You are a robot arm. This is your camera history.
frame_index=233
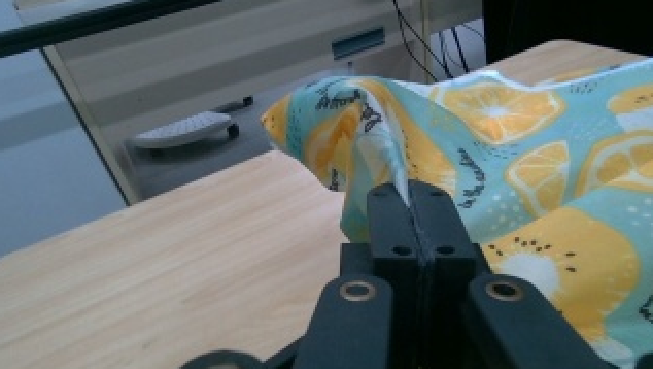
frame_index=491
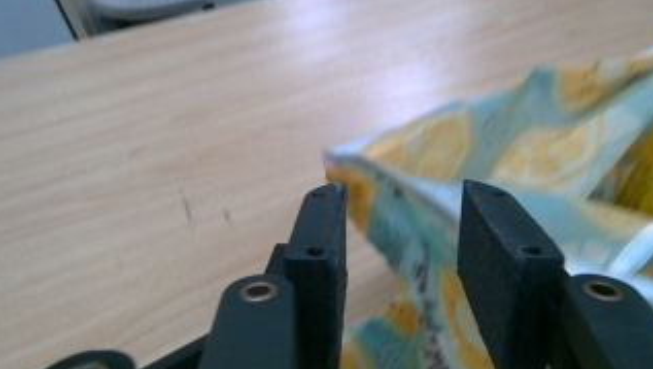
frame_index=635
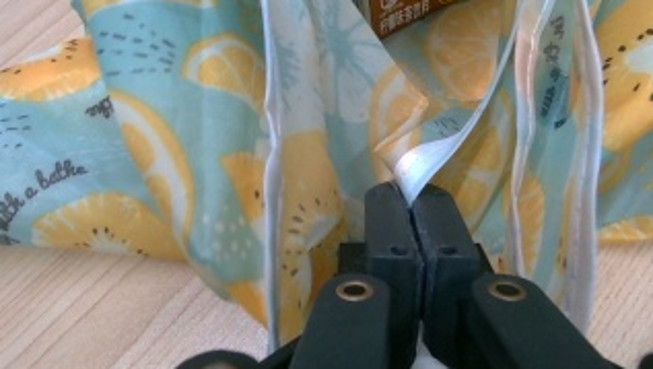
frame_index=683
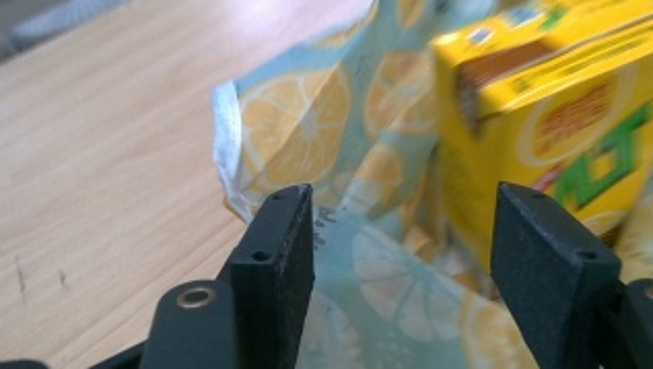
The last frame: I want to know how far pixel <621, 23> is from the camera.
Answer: Close to 11.7cm.
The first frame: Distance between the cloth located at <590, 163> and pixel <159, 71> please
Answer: 137.4cm or so.
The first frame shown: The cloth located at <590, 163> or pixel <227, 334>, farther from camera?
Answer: I think pixel <227, 334>.
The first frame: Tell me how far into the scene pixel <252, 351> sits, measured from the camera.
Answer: 30.4cm from the camera.
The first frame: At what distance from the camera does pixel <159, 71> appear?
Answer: Close to 134.4cm.
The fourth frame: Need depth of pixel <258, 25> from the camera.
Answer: I'd say 38.1cm.
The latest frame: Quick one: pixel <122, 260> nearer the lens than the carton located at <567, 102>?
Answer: no
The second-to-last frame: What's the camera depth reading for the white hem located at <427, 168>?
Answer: Roughly 10.3cm.
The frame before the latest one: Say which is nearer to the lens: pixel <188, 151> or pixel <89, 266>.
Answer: Pixel <188, 151> sits closer.
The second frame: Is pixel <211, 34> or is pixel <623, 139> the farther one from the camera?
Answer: Pixel <211, 34>, I'd say.
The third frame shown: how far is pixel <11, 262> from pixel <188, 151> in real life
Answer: Approximately 8.1cm.
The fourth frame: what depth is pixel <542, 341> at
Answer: Roughly 7.7cm from the viewpoint.
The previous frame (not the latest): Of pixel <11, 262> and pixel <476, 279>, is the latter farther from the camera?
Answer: no
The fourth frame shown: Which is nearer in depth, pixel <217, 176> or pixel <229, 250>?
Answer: Closer: pixel <229, 250>
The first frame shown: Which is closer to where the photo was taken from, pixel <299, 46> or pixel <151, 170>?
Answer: Pixel <299, 46> is the nearer one.
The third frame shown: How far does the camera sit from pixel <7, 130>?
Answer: About 14.9cm from the camera.
